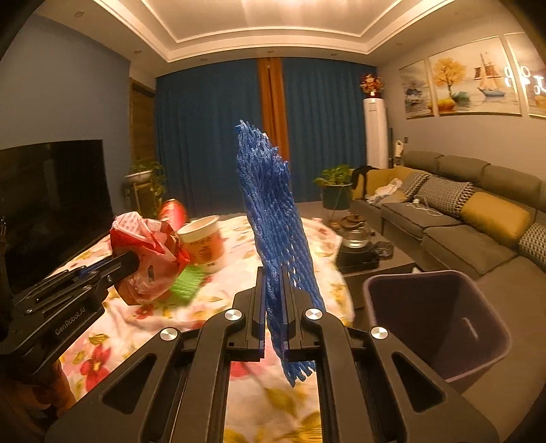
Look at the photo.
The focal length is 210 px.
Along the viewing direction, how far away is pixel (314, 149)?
115.7 inches
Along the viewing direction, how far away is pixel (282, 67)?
100.3 inches
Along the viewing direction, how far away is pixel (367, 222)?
82.7 inches
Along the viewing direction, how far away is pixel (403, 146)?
98.6 inches
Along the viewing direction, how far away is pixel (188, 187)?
118.7 inches
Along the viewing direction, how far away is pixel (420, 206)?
62.6 inches
